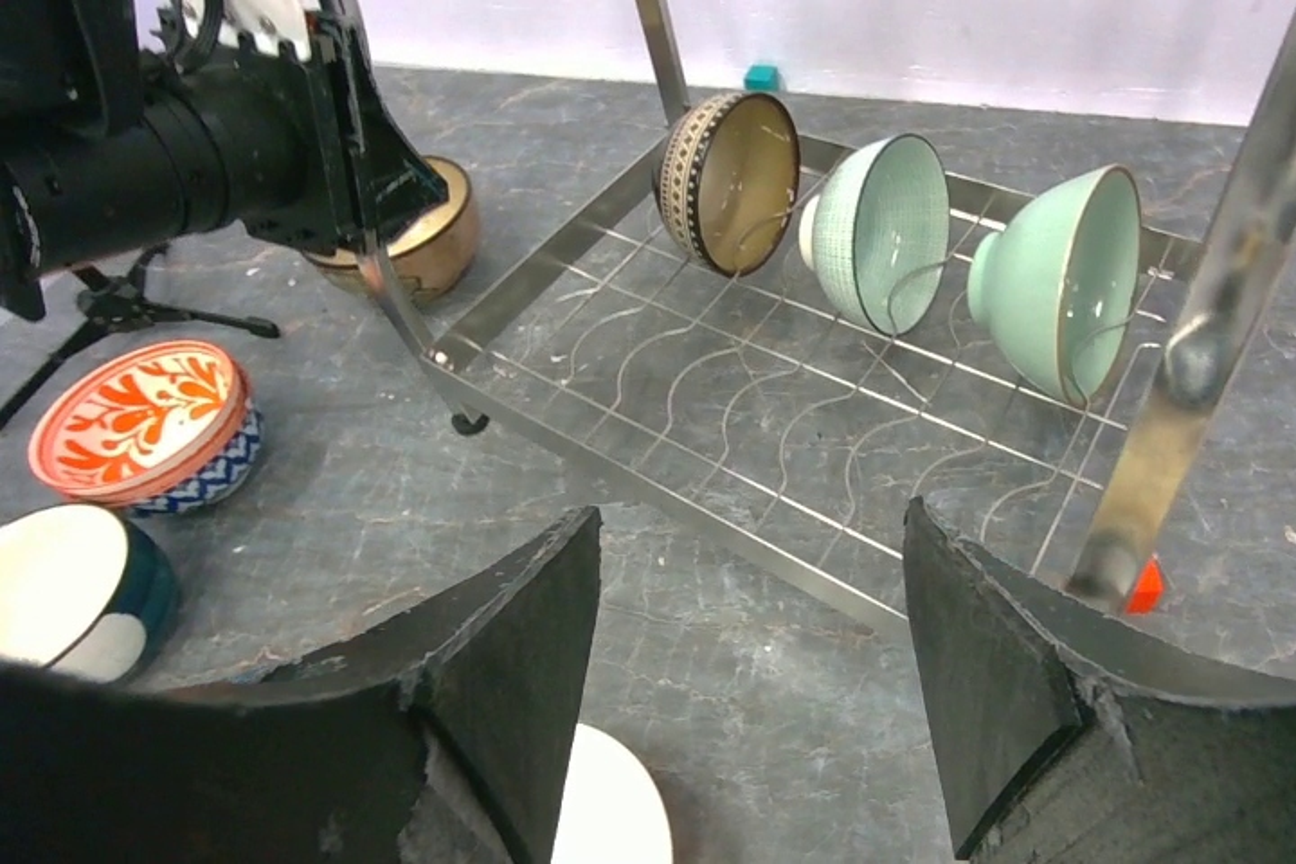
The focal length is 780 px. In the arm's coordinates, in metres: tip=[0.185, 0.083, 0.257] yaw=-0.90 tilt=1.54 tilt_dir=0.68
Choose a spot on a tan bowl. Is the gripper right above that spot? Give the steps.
Tan bowl: pixel (728, 170)
Where the gripper would land: (827, 811)
Gap right in the picture ≈ -0.037 m
Gap up in the picture ≈ 0.337 m
Picture right, in the arm's axes = (cos(yaw), sin(yaw)) = (cos(-0.90), sin(-0.90)) = (0.622, -0.783)
Picture up, in the arm's axes = (-sin(yaw), cos(yaw)) = (0.783, 0.622)
Move = gap right * picture right + gap up * picture up = -0.037 * (0.622, -0.783) + 0.337 * (0.783, 0.622) = (0.241, 0.239) m
Goal = tip + move = (0.185, 0.083) + (0.241, 0.239) = (0.426, 0.322) m
Length of the move = sqrt(0.241^2 + 0.239^2) = 0.339 m
Lined up (within 0.02 m)? 0.339 >= 0.02, so no
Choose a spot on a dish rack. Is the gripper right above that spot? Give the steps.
Dish rack: pixel (771, 422)
Where the gripper would land: (827, 811)
Gap right in the picture ≈ -0.024 m
Gap up in the picture ≈ 0.224 m
Picture right, in the arm's axes = (cos(yaw), sin(yaw)) = (cos(-0.90), sin(-0.90)) = (0.622, -0.783)
Picture up, in the arm's axes = (-sin(yaw), cos(yaw)) = (0.783, 0.622)
Move = gap right * picture right + gap up * picture up = -0.024 * (0.622, -0.783) + 0.224 * (0.783, 0.622) = (0.160, 0.158) m
Goal = tip + move = (0.185, 0.083) + (0.160, 0.158) = (0.345, 0.241) m
Length of the move = sqrt(0.160^2 + 0.158^2) = 0.225 m
Lined up (within 0.02 m)? 0.225 >= 0.02, so no
